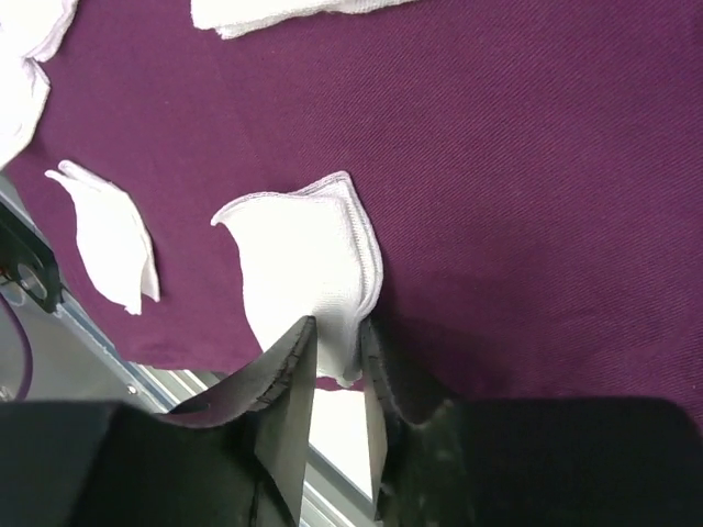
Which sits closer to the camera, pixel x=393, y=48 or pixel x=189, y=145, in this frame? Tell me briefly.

Between pixel x=393, y=48 and pixel x=189, y=145, the one closer to the camera is pixel x=393, y=48.

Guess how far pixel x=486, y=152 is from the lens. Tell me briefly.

The camera sees pixel x=486, y=152 at a depth of 0.10 m.

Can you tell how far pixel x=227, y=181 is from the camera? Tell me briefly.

Pixel x=227, y=181 lies at roughly 0.15 m from the camera.

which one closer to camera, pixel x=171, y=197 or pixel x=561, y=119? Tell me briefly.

Of pixel x=171, y=197 and pixel x=561, y=119, the shallower in depth is pixel x=561, y=119.

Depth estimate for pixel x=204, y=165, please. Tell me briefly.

From where the picture was taken, pixel x=204, y=165 is about 0.15 m away.

